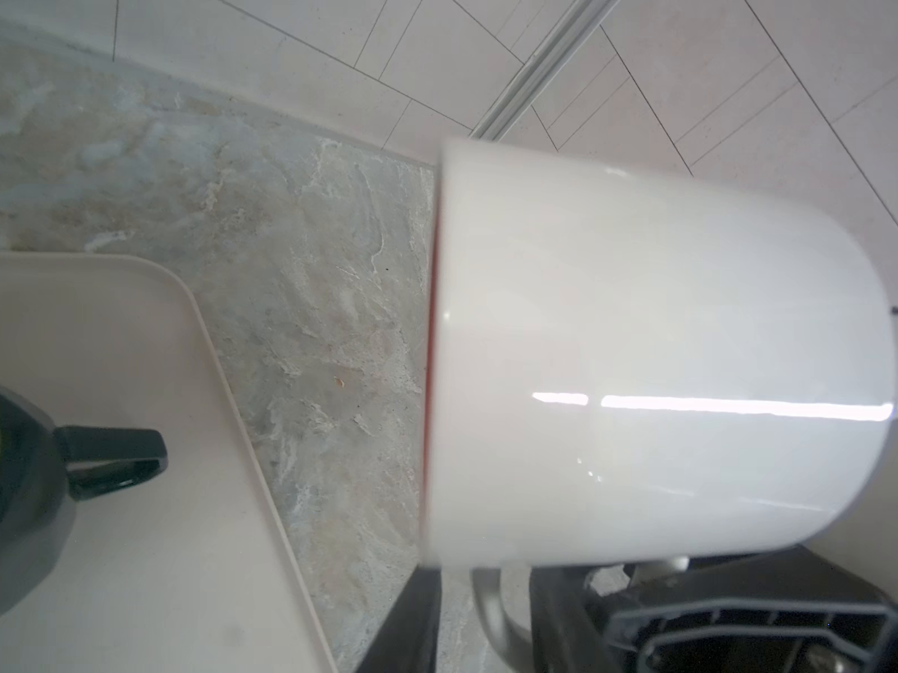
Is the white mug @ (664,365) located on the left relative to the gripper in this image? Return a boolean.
False
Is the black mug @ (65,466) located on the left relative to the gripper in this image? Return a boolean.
True
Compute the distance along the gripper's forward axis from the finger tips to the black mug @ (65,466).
4.9 cm.
